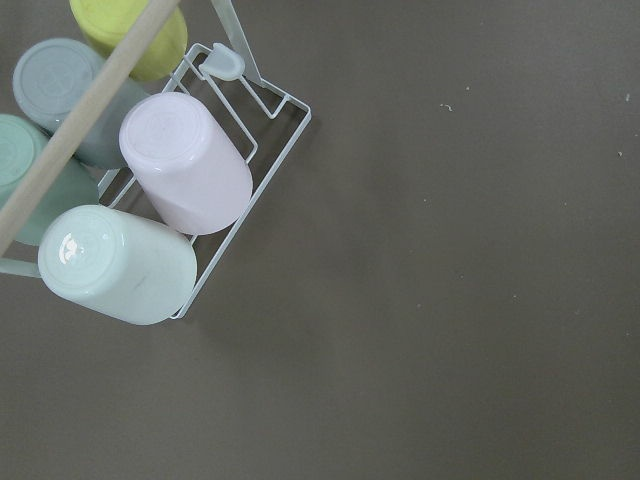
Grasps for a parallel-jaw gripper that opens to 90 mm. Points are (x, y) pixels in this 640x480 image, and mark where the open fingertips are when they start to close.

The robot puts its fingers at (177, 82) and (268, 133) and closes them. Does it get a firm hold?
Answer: No

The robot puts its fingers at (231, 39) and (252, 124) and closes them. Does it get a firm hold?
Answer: Yes

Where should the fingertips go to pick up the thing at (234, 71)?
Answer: [[207, 45], [254, 127]]

